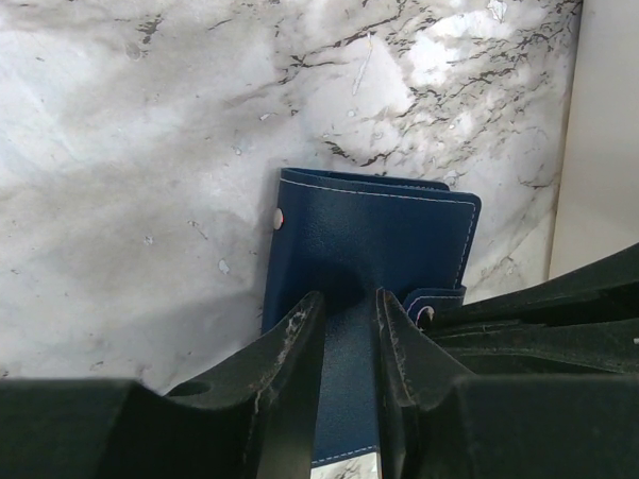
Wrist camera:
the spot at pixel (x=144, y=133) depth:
12.3 centimeters
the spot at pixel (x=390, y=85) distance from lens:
15.8 centimeters
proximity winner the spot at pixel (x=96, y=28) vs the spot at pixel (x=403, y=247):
The spot at pixel (x=96, y=28)
